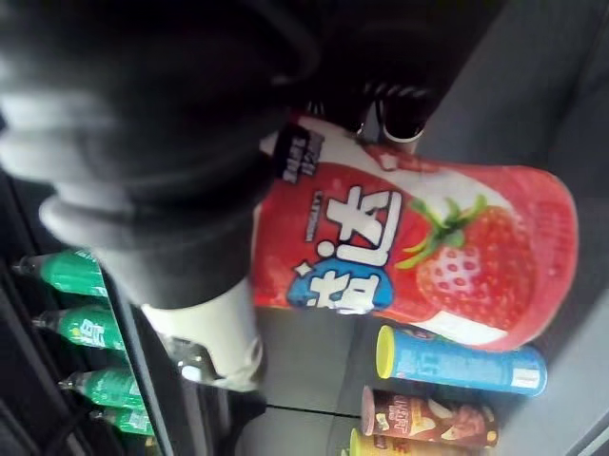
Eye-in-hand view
measured depth of the gum tub at pixel (x=419, y=251) (cm): 7.9
the surface at (x=249, y=63) or the surface at (x=402, y=176) in front: surface at (x=249, y=63)
the surface at (x=422, y=80) depth (from camera) (cm): 8.1
depth to the surface at (x=336, y=154) (cm): 8.2
depth reading for the surface at (x=284, y=289) (cm): 8.4
